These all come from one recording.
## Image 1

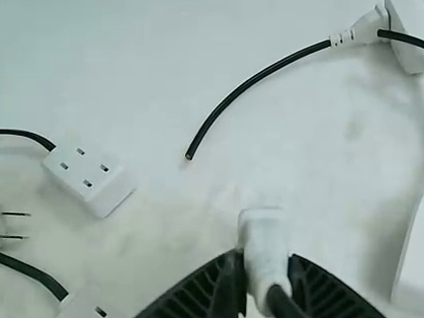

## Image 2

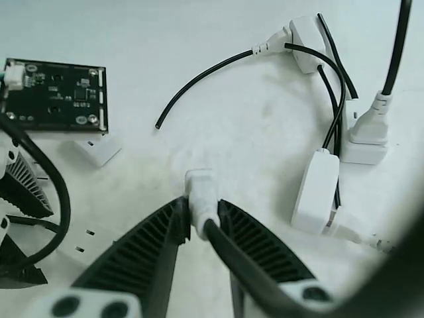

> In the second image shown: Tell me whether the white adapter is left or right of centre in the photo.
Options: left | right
right
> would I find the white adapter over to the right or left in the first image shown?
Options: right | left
left
